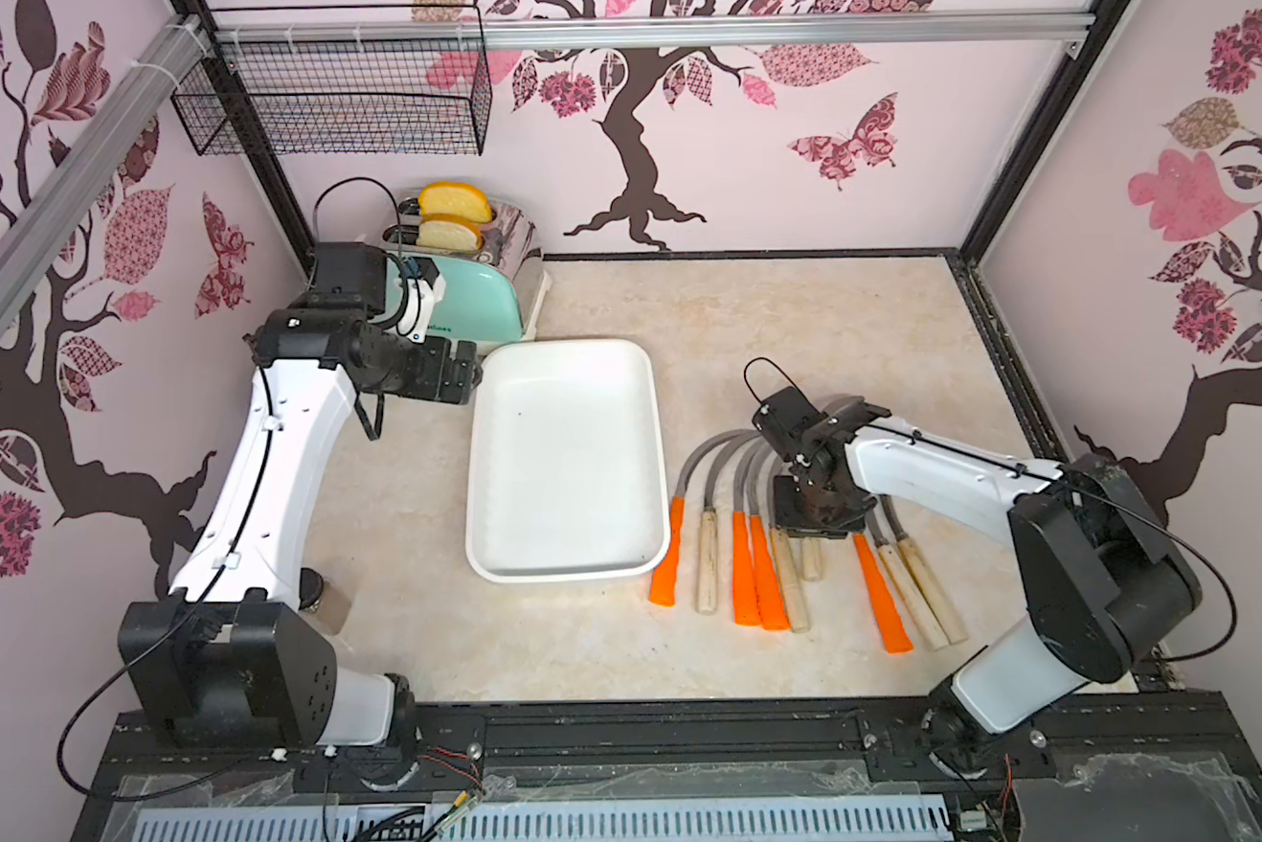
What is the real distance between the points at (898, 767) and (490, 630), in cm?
47.4
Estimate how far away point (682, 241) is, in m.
1.262
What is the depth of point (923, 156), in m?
1.158
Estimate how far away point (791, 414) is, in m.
0.756
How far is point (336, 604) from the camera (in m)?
0.855
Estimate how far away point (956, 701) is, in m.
0.655
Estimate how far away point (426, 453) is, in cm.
99.7
